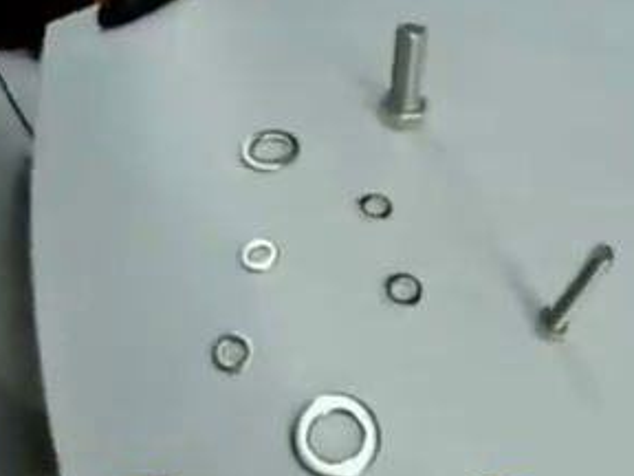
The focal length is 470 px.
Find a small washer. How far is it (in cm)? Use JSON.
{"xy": [324, 406], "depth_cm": 18.5}
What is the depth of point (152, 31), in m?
0.390
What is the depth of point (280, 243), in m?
0.233
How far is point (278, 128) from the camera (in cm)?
28.5
